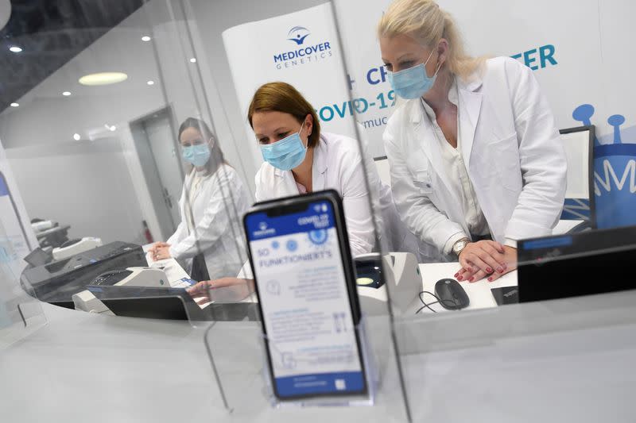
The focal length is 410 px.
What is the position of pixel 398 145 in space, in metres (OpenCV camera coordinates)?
(0.26, -0.21, 1.29)

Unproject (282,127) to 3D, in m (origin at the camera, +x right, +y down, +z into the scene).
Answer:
(-0.06, -0.15, 0.74)

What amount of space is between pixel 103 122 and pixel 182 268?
666 mm

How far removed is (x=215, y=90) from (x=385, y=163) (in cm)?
56

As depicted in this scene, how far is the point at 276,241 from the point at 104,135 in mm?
1220

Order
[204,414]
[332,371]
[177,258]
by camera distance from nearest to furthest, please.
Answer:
[332,371] → [204,414] → [177,258]

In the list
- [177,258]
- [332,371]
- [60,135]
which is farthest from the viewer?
[60,135]

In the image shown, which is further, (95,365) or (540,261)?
(95,365)

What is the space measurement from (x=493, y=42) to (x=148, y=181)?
1.22 metres

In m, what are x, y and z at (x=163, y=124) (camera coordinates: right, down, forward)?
(-0.42, -0.24, 1.10)

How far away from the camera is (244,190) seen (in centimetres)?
74

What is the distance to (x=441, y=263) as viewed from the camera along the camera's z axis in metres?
1.17

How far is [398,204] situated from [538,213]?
403 mm

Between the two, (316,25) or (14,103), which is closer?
(316,25)

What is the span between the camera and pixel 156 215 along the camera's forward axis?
1.36 metres

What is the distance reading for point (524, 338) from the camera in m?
0.66

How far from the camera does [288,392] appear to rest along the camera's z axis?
0.52 metres

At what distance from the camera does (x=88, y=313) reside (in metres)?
1.21

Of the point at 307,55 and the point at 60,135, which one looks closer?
the point at 307,55

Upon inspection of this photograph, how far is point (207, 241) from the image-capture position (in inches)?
33.5

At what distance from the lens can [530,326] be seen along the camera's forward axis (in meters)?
0.68

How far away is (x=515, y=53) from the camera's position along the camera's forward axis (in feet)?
4.35

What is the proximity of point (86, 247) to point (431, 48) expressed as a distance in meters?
1.40
